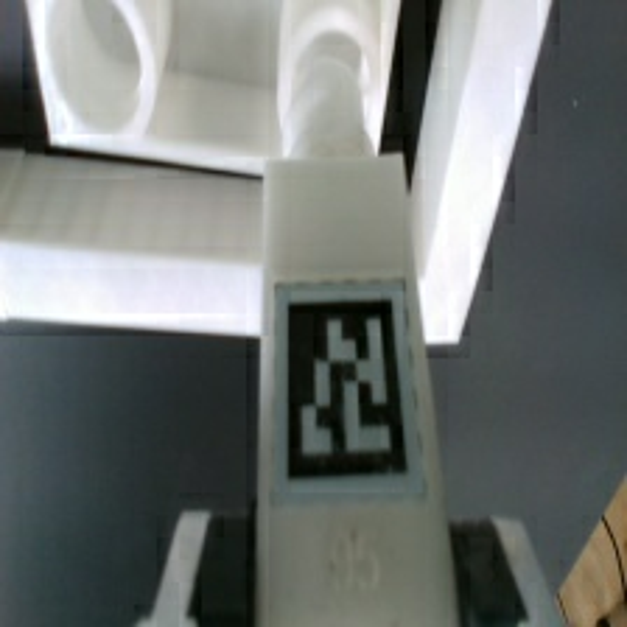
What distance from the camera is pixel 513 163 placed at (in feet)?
0.59

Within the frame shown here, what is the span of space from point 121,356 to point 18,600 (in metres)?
0.17

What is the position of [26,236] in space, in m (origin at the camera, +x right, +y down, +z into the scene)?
(-0.098, -0.014, 0.150)

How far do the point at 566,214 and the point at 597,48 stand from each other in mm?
43

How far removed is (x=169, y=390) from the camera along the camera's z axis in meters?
0.22

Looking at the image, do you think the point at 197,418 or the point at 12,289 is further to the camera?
the point at 197,418

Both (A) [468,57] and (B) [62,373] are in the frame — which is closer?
(A) [468,57]

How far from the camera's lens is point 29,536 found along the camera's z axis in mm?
265

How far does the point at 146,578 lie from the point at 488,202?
0.819 ft

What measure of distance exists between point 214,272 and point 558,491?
0.23 meters

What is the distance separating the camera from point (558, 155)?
0.583ft

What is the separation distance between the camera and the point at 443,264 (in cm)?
16.0

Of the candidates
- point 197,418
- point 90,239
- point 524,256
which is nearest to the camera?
point 90,239

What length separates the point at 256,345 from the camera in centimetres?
21.2

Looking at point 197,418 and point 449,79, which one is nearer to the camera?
point 449,79

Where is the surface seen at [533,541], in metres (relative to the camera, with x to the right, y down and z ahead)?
(0.144, 0.088, 0.297)

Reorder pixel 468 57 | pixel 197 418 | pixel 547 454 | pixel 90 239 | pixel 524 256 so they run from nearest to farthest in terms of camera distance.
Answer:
1. pixel 468 57
2. pixel 90 239
3. pixel 524 256
4. pixel 197 418
5. pixel 547 454

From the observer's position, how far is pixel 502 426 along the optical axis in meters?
0.24

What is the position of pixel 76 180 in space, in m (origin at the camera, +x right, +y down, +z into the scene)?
(-0.088, -0.026, 0.162)

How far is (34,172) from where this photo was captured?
16.2 centimetres

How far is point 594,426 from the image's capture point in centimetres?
25.0

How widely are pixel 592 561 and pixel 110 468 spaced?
5.333ft

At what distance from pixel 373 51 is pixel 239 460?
6.21 inches
